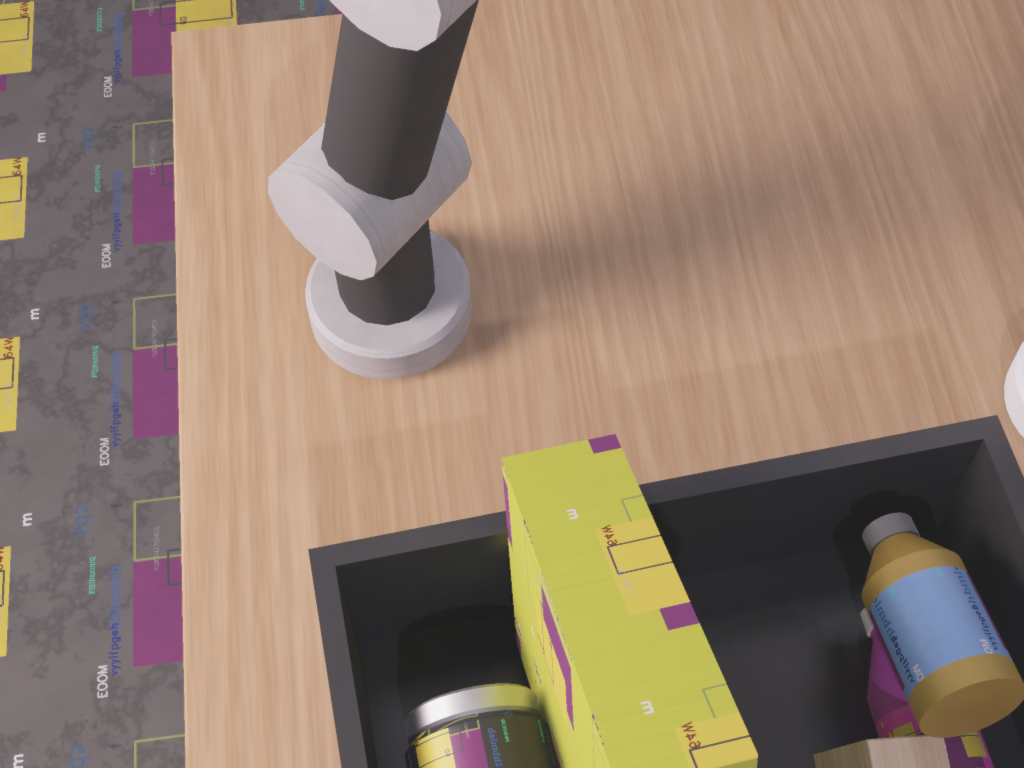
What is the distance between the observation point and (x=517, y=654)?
937mm

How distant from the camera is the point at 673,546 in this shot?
915mm

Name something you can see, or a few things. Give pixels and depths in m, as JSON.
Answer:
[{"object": "jar", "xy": [480, 730], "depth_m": 0.802}]

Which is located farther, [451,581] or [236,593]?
[236,593]

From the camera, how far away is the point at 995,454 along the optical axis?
87.0cm

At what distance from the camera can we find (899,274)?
42.46 inches

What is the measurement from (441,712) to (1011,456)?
351mm

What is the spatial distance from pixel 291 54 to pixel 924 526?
59.7 centimetres

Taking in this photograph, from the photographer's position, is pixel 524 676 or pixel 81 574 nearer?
pixel 524 676

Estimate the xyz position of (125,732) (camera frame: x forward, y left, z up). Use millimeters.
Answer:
(1838, 463, -417)

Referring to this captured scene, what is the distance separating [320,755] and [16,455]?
4.111 ft

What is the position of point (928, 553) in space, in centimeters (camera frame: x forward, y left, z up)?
(83.8, -22.7, -9.3)

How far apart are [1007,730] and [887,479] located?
6.57 inches

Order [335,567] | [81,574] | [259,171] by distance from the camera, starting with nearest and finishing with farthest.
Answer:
[335,567] → [259,171] → [81,574]

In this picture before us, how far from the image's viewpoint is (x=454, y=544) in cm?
85.0

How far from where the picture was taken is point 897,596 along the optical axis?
830mm

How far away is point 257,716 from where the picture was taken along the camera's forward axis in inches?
36.36

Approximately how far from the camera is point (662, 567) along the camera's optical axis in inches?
29.60
